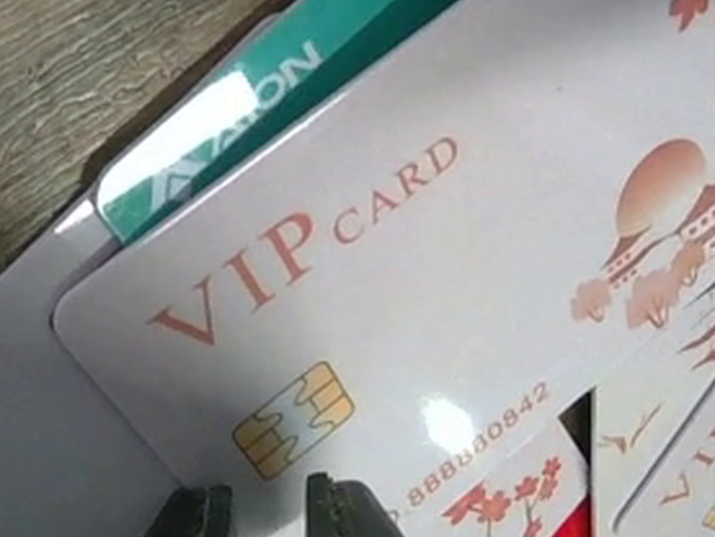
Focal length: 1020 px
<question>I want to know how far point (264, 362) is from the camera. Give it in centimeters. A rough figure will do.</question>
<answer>roughly 9 cm</answer>
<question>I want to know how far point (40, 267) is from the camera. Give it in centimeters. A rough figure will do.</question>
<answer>roughly 8 cm</answer>
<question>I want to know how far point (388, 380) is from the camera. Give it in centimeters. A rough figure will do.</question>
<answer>roughly 10 cm</answer>
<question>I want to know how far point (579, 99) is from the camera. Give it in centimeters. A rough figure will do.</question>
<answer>roughly 10 cm</answer>
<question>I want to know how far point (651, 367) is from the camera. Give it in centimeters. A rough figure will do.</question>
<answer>roughly 13 cm</answer>
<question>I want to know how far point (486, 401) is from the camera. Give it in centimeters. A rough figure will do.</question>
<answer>roughly 11 cm</answer>
